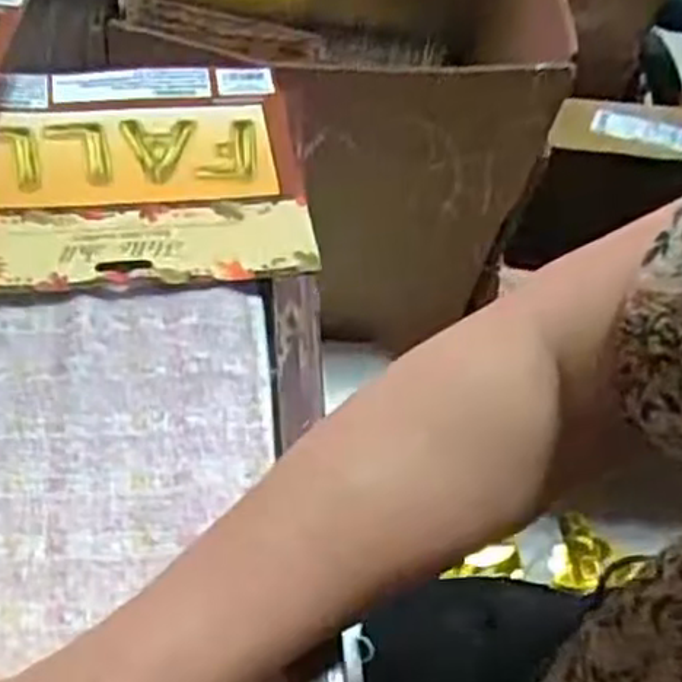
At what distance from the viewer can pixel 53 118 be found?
499mm

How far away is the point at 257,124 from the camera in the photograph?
526 millimetres

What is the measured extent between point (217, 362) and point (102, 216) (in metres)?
0.106

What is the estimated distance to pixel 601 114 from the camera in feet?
4.320

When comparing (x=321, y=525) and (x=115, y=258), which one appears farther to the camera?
(x=115, y=258)

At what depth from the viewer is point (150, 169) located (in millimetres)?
487

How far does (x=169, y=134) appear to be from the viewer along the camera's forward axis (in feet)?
1.653

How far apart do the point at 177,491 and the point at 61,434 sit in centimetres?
5.9

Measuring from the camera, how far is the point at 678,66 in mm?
1930

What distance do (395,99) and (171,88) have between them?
406 mm

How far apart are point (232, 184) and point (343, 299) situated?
67.5 cm

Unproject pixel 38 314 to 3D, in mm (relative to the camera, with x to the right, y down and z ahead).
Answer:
(-148, -13, 428)

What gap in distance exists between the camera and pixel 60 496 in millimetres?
373

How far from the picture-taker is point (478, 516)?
0.319 meters

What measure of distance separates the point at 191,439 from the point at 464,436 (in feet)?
0.438

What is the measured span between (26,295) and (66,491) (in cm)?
10.9

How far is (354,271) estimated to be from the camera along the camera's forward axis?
44.26 inches

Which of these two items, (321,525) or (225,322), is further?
(225,322)

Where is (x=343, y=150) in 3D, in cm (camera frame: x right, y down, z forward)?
(-0.5, -19.0, 95.4)

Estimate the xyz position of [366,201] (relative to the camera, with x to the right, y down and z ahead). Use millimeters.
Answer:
(21, -149, 1031)
